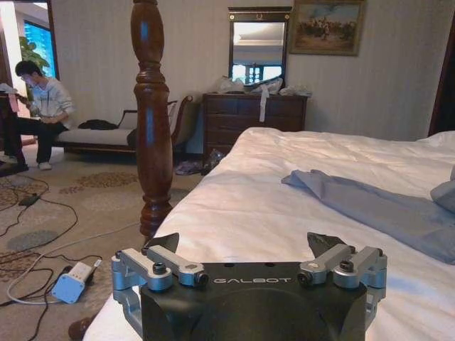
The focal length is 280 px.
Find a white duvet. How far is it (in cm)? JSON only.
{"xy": [240, 216], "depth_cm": 40.7}
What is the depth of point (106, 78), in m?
3.775
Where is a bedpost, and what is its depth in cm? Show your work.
Pixel: (153, 149)
Endpoints: (138, 119), (167, 118)
Apparent size = √((167 - 138)² + (119 - 118)²) = 29 px
Real size ≈ 7.4 cm
Depth = focal length · real size / apparent size = 280 · 7.4 / 29 = 71.4 cm
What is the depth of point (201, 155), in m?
3.803
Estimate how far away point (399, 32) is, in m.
3.232
